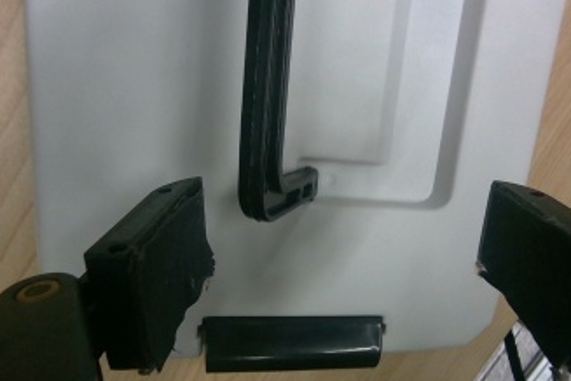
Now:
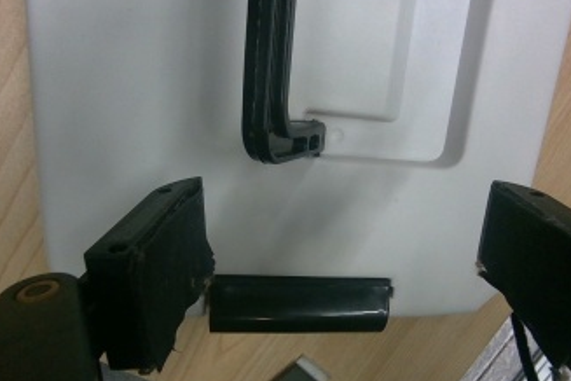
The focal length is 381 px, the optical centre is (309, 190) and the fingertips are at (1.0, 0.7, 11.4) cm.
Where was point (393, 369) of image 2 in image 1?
out of view
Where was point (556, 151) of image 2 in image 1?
[541, 185]
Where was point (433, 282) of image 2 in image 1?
[425, 318]
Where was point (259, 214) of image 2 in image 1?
[254, 258]
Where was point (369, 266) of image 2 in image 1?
[362, 304]
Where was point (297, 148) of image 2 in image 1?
[290, 200]
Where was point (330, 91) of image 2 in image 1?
[322, 138]
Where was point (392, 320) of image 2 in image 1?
[384, 356]
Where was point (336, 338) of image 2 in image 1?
[328, 373]
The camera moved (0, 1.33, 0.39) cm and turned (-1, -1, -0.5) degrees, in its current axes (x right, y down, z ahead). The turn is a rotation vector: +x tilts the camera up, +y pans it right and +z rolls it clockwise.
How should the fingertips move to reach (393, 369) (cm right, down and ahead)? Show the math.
In image 1: out of view, so can't triangulate
Estimated depth ≈ 18.3 cm
Right of the camera = (x - centre x) * depth / focal length = (393 - 309) * 18.3 / 381 = 4.0 cm
Down from the camera = (y - centre y) * depth / focal length = (369 - 190) * 18.3 / 381 = 8.6 cm
From the fingertips = (right, down, depth) - fingertips = (4.0, 8.6, 18.3) - (1.0, 0.7, 11.4) = (3.0, 7.9, 6.9) cm
Between the fingers? no
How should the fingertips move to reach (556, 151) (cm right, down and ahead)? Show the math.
In image 1: (541, 185)
Lens distortion: small
Corrected for the turn = (541, 185) rotated by (1, 1, 0.5) degrees = (550, 180)
Disparity in y = 180 - 151 = 29 px
Pixels from centre = 180 - 190 = -10 px
Depth = (focal length * move down - pixels from centre * move ahead) / disparity = (381 * 1.33 - (-10) * 0.39) / 29 = (506.73 - (-3.9)) / 29 = 510.63 / 29 = 17.6 cm
Right of the camera = (x - centre x) * depth / focal length = (556 - 309) * 17.6 / 381 = 11.4 cm
Down from the camera = (y - centre y) * depth / focal length = (151 - 190) * 17.6 / 381 = -1.8 cm
From the fingertips = (right, down, depth) - fingertips = (11.4, -1.8, 17.6) - (1.0, 0.7, 11.4) = (10.4, -2.5, 6.2) cm
Between the fingers? no
